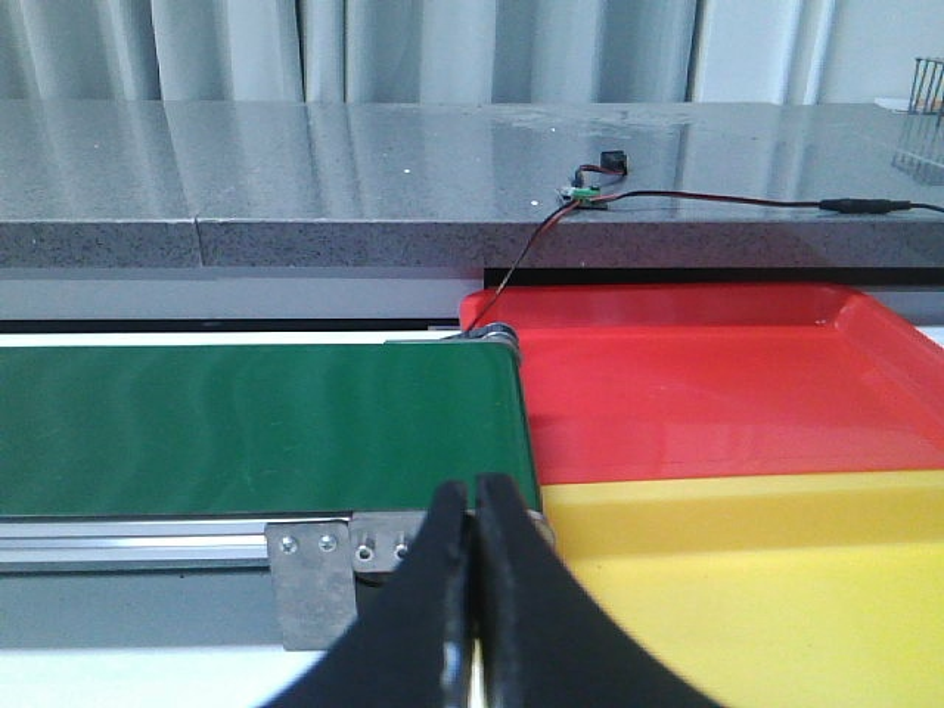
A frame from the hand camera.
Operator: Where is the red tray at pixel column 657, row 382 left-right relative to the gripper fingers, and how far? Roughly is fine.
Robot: About 13 centimeters right, I think.
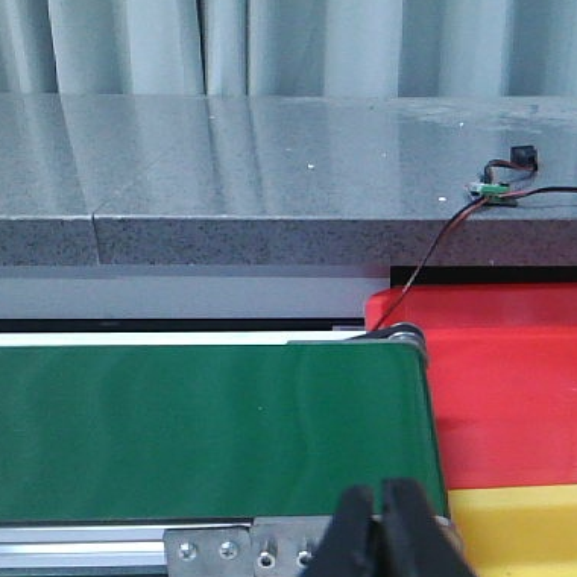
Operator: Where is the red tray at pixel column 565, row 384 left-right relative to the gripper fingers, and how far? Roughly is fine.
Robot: About 13 centimeters right, I think.
